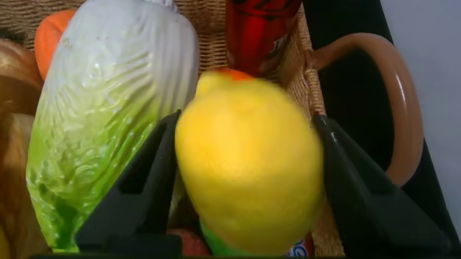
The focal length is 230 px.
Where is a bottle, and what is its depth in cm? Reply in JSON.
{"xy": [260, 19], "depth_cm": 17.3}
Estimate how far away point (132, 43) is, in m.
0.14
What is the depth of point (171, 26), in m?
0.15
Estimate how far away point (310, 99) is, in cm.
19.3
